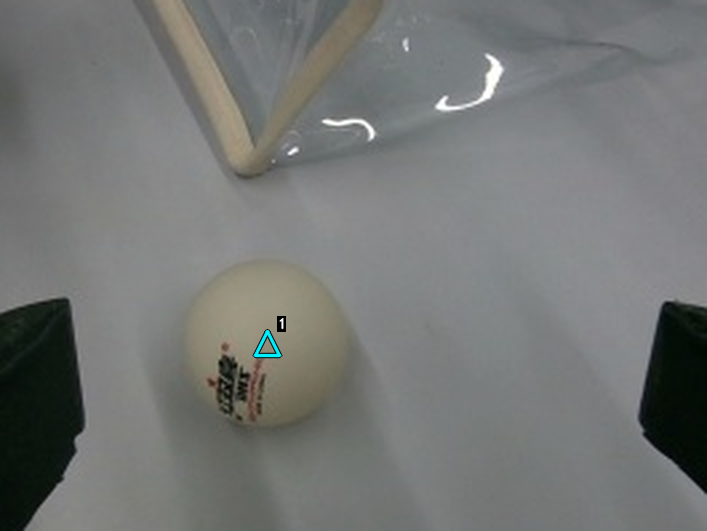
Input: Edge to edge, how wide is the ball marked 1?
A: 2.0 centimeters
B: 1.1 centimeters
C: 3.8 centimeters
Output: C
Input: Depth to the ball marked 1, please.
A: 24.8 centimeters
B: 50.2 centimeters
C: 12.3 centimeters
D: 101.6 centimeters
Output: C
